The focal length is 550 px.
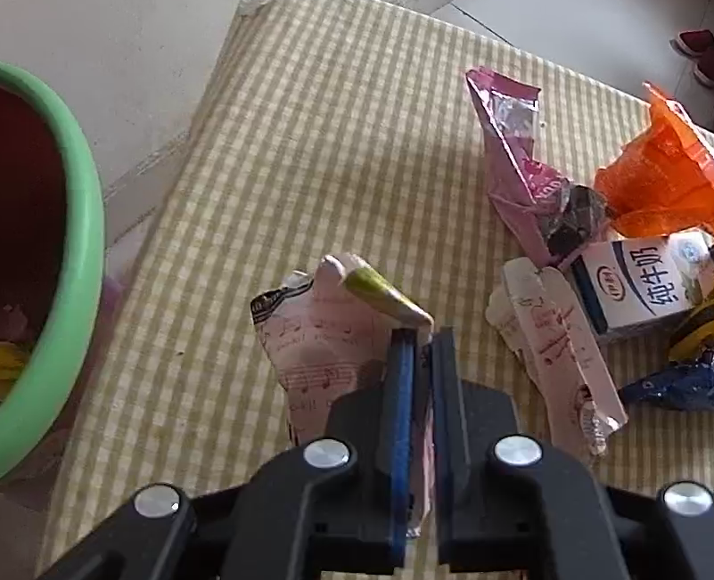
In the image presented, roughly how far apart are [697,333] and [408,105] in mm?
232

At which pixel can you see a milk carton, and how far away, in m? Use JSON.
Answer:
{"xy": [643, 286], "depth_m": 0.274}

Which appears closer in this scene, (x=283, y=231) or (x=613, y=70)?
(x=283, y=231)

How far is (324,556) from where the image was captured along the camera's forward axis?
0.227ft

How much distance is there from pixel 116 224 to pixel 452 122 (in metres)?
0.550

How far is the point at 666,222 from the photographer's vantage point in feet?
0.963

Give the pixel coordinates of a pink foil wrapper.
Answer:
(518,166)

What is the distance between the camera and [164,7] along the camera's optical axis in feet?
1.658

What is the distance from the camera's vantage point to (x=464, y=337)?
284mm

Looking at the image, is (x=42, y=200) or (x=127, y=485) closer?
(x=127, y=485)

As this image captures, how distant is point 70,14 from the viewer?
408 millimetres

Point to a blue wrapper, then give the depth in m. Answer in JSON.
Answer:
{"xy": [687, 388], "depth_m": 0.251}

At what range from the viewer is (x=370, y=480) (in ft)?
0.253

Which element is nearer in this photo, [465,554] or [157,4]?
[465,554]

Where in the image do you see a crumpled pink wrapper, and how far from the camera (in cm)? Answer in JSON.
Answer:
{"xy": [331, 353], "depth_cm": 12.8}

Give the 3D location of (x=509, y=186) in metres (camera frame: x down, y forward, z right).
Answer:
(-0.060, 0.310, 0.089)

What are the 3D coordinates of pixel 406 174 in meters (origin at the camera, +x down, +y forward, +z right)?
(-0.069, 0.321, 0.029)

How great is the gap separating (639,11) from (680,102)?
0.433m

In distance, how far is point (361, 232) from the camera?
29.6 cm

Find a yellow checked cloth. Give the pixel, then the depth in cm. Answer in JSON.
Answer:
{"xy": [322, 112], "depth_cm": 32.7}

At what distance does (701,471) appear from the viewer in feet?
0.900

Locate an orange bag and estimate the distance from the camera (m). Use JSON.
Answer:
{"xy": [674, 175], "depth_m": 0.271}

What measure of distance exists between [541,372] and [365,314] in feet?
0.523
